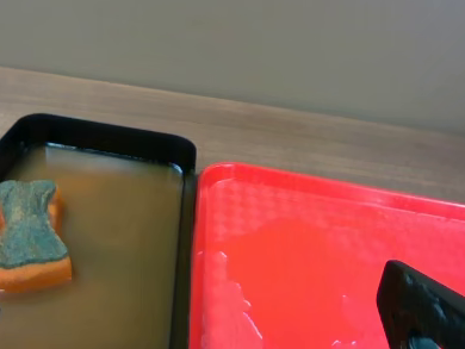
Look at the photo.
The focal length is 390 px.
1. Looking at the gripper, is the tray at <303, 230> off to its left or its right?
right
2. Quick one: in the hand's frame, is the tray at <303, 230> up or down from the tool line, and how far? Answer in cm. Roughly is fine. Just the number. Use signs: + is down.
17
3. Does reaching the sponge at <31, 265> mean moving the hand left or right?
left
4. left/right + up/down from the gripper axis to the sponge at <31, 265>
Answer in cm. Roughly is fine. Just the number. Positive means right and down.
-10, 11
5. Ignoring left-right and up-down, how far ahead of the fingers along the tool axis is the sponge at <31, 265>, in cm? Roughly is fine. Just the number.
13
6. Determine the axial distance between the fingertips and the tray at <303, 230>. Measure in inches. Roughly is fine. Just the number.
9
